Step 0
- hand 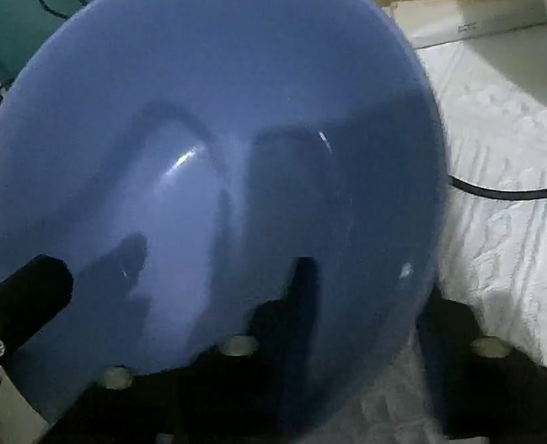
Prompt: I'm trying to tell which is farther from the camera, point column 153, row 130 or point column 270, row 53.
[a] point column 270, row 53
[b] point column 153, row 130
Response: [b]

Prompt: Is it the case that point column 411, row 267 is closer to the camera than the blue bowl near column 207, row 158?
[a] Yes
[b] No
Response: [a]

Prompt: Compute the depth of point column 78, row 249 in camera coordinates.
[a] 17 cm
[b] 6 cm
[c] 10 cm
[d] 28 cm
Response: [a]

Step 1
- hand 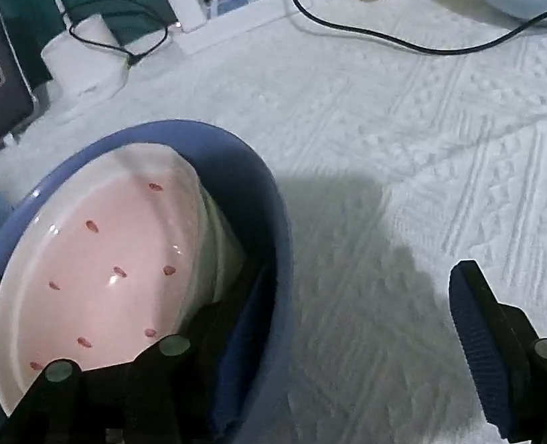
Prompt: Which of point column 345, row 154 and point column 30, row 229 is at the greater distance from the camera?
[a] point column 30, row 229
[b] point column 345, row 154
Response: [b]

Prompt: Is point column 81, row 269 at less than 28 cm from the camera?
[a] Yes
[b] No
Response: [a]

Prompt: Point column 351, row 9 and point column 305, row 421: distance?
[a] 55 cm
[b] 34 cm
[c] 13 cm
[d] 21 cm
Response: [b]

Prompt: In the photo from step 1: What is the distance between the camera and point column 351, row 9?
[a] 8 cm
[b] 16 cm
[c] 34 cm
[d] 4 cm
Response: [c]

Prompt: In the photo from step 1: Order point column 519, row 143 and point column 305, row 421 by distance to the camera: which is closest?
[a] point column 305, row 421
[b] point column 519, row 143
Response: [a]

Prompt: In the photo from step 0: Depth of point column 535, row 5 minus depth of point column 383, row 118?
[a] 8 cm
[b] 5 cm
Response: [b]

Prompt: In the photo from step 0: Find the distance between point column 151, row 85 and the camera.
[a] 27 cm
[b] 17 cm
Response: [b]

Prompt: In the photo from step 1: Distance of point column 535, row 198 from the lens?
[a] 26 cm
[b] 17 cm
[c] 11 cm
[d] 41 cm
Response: [b]

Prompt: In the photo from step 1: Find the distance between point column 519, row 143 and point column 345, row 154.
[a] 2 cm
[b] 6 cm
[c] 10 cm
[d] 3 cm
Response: [c]

